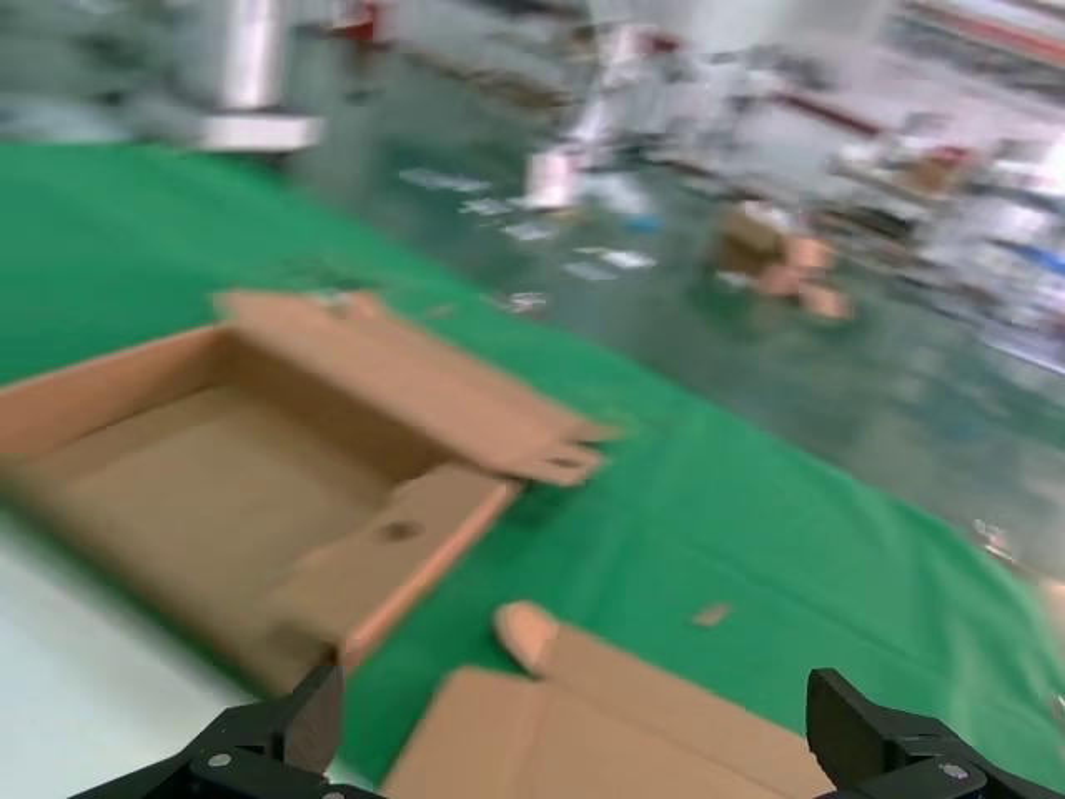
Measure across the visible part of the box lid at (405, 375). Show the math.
Real size ~ 32.9 cm
Endpoints: (249, 291), (589, 473)
Size in the image = sqrt((589 - 249)**2 + (473 - 291)**2) = 386 px
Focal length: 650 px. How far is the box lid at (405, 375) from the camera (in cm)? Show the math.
Distance from the camera = focal length * real size / size in the image = 650 * 32.9 / 386 = 55.4 cm
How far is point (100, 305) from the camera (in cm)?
53.3
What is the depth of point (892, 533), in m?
0.66
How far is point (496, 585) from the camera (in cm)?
42.8
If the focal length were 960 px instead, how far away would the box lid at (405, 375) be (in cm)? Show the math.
Distance from the camera = focal length * real size / size in the image = 960 * 32.9 / 386 = 81.8 cm
